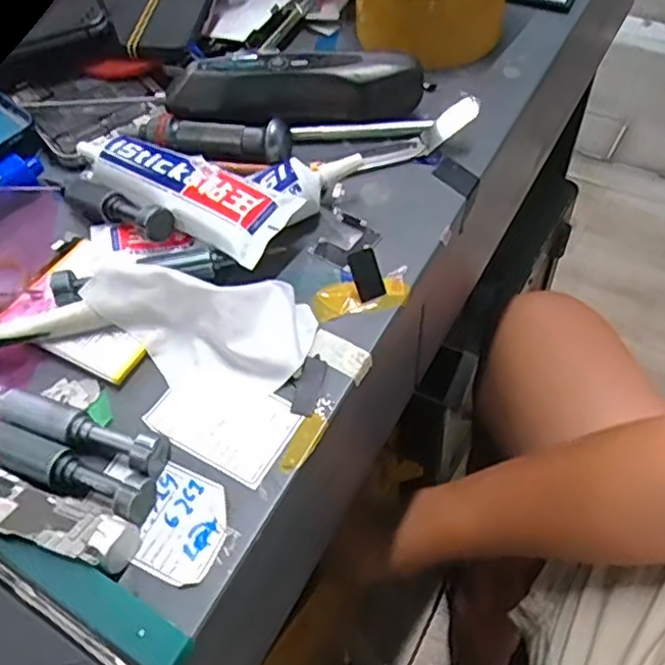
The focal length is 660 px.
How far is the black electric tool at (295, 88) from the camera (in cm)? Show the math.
Opposite edges: (168, 88), (424, 89)
Physical span across the line of sight: about 14.3 cm
Span in the image = sqrt((424 - 168)^2 + (89 - 88)^2) = 256 px
Distance from the camera = focal length * physical span / span in the image = 660 * 14.3 / 256 = 36.9 cm
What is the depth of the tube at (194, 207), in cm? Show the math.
Opposite edges: (77, 146), (283, 229)
Physical span across the line of sight: about 11.1 cm
Span in the image = sqrt((283 - 77)^2 + (229 - 146)^2) = 222 px
Distance from the camera = focal length * physical span / span in the image = 660 * 11.1 / 222 = 33.0 cm
